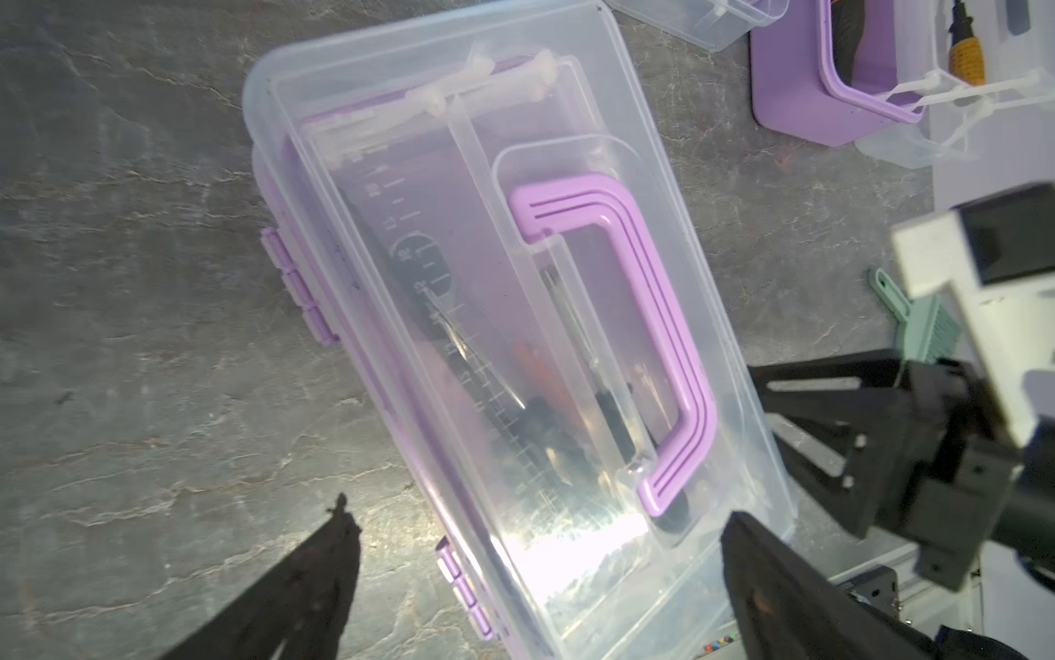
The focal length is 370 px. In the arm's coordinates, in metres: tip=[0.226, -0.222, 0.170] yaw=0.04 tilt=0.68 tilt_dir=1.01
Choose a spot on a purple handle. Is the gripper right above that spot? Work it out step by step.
Purple handle: pixel (554, 207)
Going straight down, the gripper lands at: (429, 427)
Error right in the picture ≈ 0.019 m
Error up in the picture ≈ 0.090 m
Picture right, in the arm's axes = (cos(yaw), sin(yaw)) = (cos(0.04), sin(0.04)) = (0.999, 0.040)
Picture up, in the arm's axes = (-sin(yaw), cos(yaw)) = (-0.040, 0.999)
Move = error right × picture right + error up × picture up = 0.019 × (0.999, 0.040) + 0.090 × (-0.040, 0.999) = (0.015, 0.091) m
New position = tip + move = (0.226, -0.222) + (0.015, 0.091) = (0.241, -0.131) m
Length of the move = √(0.015² + 0.091²) = 0.092 m
Lined up (within 0.02 m)? 0.092 ≥ 0.02, so no
